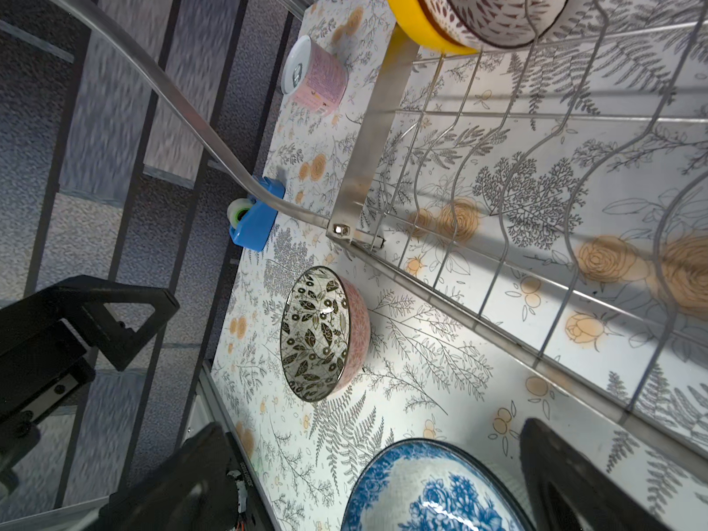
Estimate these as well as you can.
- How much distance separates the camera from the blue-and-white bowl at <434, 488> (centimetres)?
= 18.7
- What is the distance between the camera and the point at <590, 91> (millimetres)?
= 188
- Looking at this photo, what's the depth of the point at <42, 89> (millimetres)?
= 453
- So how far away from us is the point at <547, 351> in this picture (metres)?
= 0.182
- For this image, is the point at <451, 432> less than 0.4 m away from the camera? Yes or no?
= Yes
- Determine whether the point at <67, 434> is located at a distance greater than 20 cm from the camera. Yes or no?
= Yes
